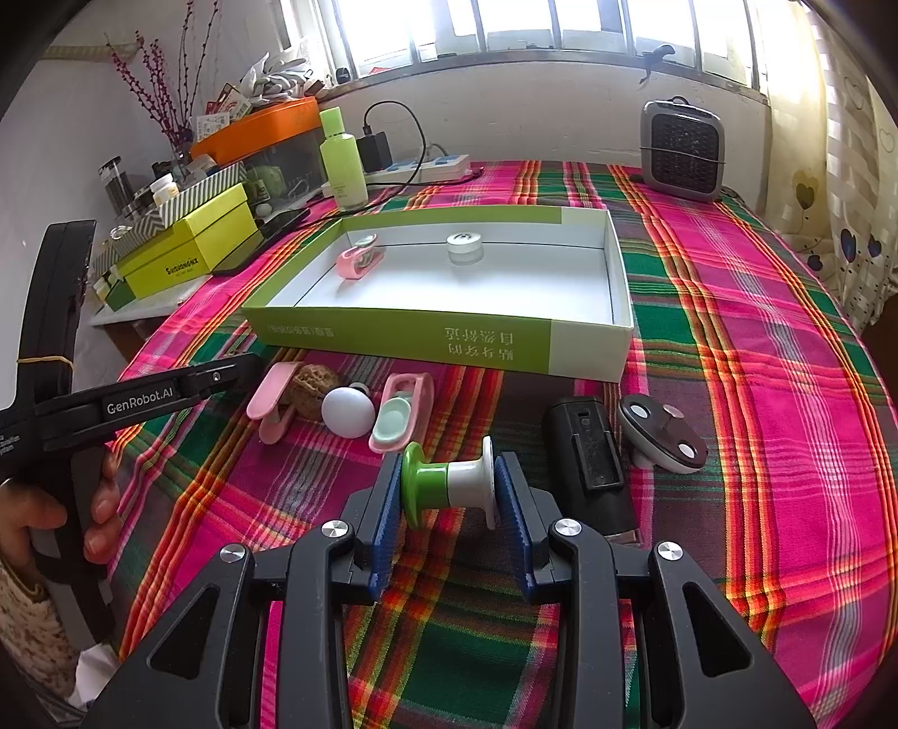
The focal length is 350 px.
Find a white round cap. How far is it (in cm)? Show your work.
Pixel: (464, 248)
Edge pixels: (447, 251), (482, 245)
Size in pixels = √((482 − 447)² + (251 − 245)²) = 36 px
True size ≈ 2.6 cm
Depth = focal length × true size / size in pixels = 350 × 2.6 / 36 = 25.3 cm
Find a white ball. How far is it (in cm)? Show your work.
Pixel: (347, 413)
Edge pixels: (342, 385), (353, 438)
Size in pixels = √((353 − 342)² + (438 − 385)²) = 54 px
True size ≈ 2.5 cm
Depth = focal length × true size / size in pixels = 350 × 2.5 / 54 = 16.2 cm
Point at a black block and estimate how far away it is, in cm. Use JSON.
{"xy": [589, 466], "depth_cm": 11.1}
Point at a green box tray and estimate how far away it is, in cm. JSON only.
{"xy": [437, 342], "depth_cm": 17.4}
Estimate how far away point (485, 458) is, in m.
0.110
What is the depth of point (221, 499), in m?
0.148
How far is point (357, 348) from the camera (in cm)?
20.0
